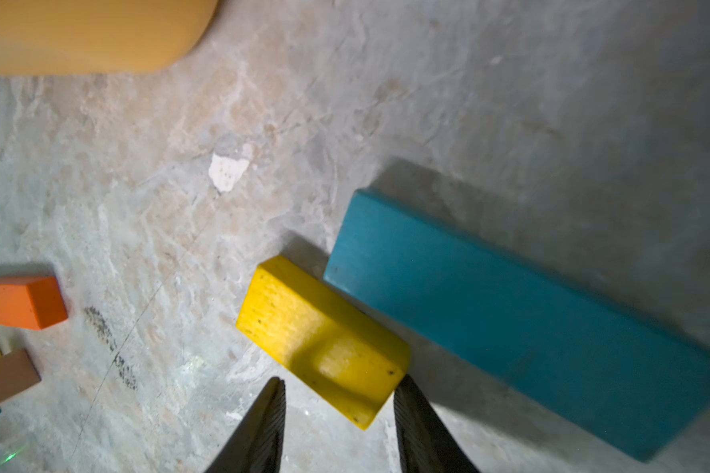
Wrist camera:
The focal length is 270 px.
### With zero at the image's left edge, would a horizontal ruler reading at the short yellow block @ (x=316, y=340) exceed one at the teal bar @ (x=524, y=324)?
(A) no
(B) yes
A

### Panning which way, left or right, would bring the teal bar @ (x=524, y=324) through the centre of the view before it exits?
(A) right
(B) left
A

